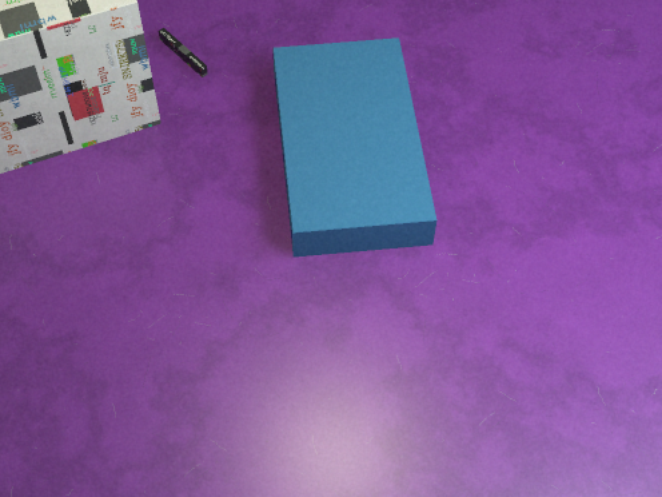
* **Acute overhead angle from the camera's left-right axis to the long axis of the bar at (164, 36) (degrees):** 48
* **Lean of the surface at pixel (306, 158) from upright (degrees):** 90
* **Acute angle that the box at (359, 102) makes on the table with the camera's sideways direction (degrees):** 84
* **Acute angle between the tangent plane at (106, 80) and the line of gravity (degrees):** 0
